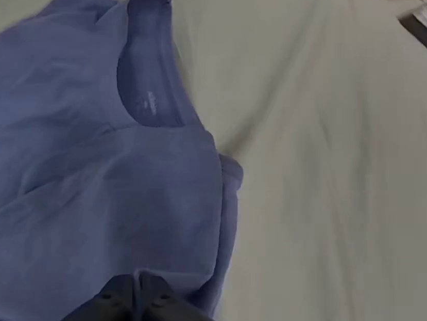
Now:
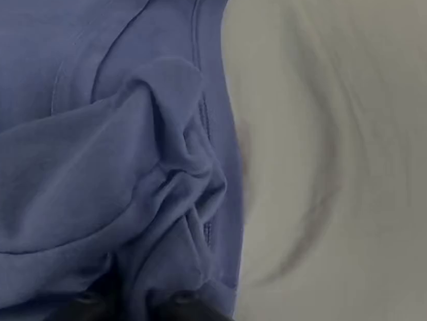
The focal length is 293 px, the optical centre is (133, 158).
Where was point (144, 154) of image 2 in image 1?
out of view
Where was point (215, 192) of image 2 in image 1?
out of view
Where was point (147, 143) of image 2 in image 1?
out of view
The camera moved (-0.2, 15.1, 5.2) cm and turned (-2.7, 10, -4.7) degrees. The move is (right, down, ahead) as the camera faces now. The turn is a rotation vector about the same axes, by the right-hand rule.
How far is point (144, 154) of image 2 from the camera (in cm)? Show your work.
Match in image 1: out of view, so can't triangulate
Depth ≈ 11.1 cm
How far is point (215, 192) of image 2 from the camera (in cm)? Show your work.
Match in image 1: out of view, so can't triangulate
Depth ≈ 11.0 cm
